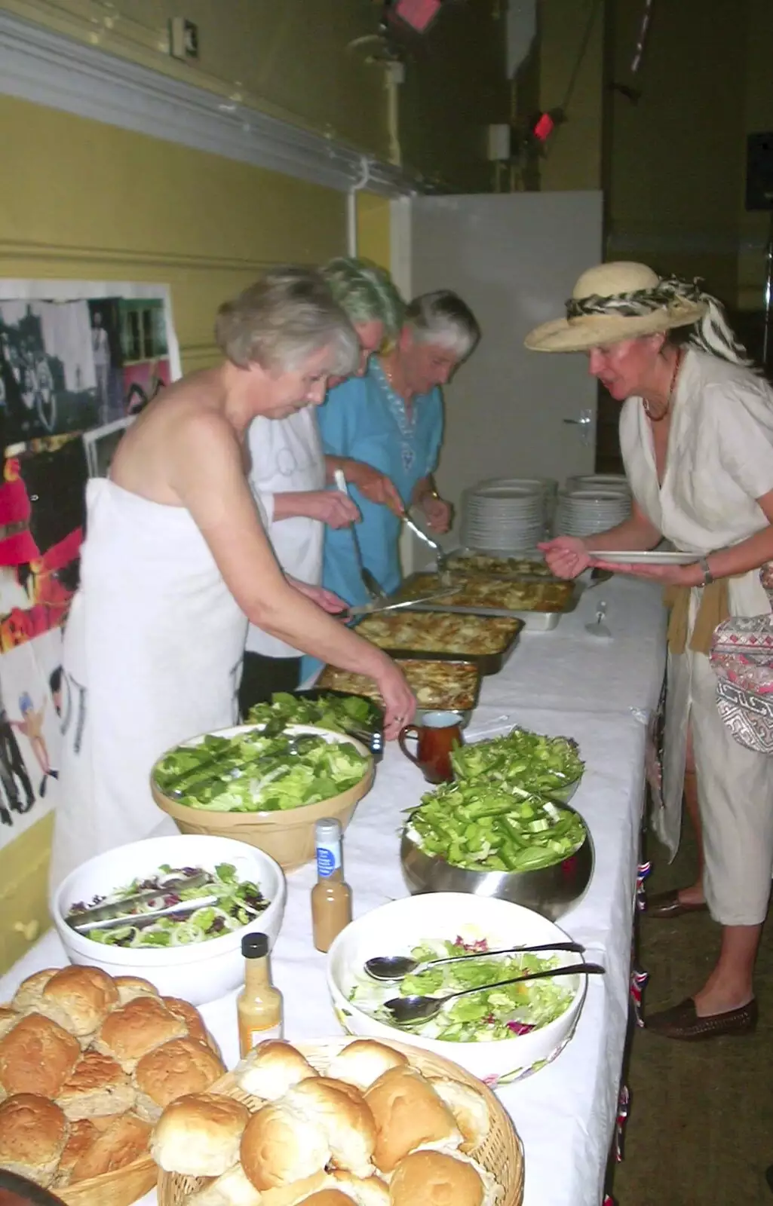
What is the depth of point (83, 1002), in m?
0.861
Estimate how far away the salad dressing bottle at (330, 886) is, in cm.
107.6
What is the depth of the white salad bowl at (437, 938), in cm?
101.8
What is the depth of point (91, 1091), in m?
0.785
